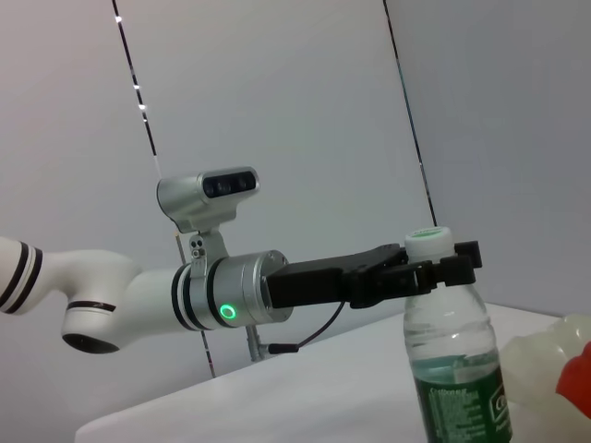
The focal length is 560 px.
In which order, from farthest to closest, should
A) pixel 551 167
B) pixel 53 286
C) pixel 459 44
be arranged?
pixel 459 44 > pixel 551 167 > pixel 53 286

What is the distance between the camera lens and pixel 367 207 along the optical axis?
89.2 cm

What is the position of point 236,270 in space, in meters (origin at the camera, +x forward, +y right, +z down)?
(0.431, -0.050, 0.037)

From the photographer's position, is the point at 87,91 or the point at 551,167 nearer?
the point at 551,167

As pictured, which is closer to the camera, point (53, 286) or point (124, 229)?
point (53, 286)

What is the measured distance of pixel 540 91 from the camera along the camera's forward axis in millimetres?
657

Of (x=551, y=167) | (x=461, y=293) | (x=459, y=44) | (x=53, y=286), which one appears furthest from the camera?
(x=459, y=44)

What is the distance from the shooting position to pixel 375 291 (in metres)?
0.38

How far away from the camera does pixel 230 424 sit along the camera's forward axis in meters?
0.62

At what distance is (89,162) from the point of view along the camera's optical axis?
0.78 meters

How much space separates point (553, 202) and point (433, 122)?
0.793 ft

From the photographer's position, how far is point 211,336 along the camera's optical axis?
83.8cm

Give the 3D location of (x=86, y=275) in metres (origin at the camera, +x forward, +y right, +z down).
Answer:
(0.480, -0.184, 0.045)

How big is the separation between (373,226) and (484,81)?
27.7 centimetres

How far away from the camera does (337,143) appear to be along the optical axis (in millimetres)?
878

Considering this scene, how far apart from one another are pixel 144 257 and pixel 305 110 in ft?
1.08

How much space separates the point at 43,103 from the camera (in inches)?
30.17

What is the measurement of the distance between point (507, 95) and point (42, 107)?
2.006ft

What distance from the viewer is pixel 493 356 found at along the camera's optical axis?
1.221 ft

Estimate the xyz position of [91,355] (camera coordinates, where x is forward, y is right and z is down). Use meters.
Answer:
(0.781, -0.291, 0.185)

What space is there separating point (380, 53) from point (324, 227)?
29.2 centimetres

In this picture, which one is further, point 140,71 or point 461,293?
point 140,71

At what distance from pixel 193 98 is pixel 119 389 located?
0.43m
